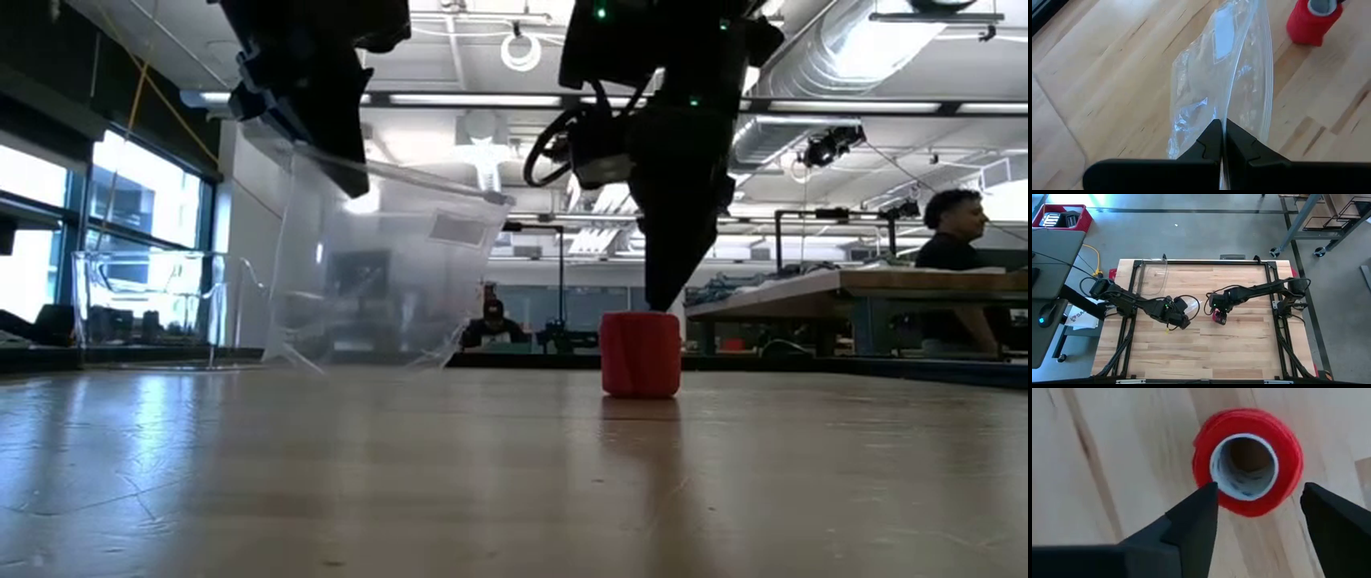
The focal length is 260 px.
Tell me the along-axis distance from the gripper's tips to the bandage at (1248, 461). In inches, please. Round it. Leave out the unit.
2
